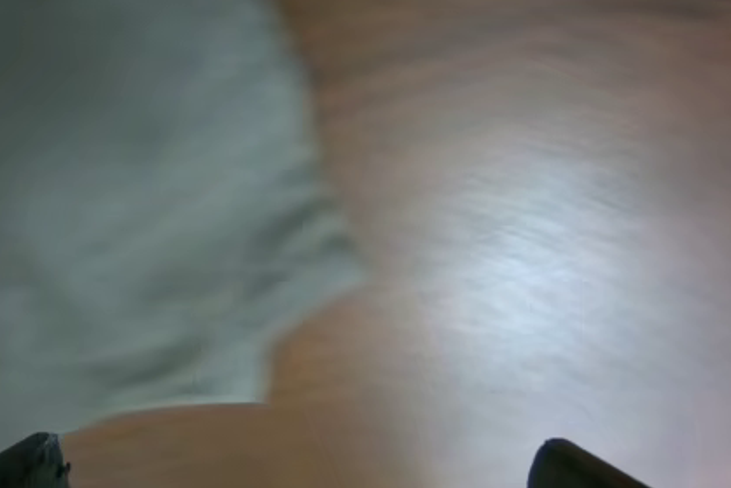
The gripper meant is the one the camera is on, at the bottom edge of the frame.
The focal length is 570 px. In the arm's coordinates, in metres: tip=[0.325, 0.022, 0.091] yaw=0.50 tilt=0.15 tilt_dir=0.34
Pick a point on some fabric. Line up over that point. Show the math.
Fabric: at (44, 233)
Spot straight below the gripper: (254, 230)
Offset right in the image: about -0.066 m
Offset up in the image: about 0.003 m
Image right, in the arm's axes = (cos(yaw), sin(yaw)) = (cos(0.50), sin(0.50)) = (0.878, 0.479)
Image up, in the arm's axes = (-sin(yaw), cos(yaw)) = (-0.479, 0.878)
Move = offset right * image right + offset up * image up = -0.066 * (0.878, 0.479) + 0.003 * (-0.479, 0.878) = (-0.059, -0.029) m
Target = tip + move = (0.325, 0.022) + (-0.059, -0.029) = (0.266, -0.007) m
Length of the move = sqrt((-0.059)^2 + (-0.029)^2) = 0.066 m
Already lined up (within 0.02 m)? 0.066 >= 0.02, so no
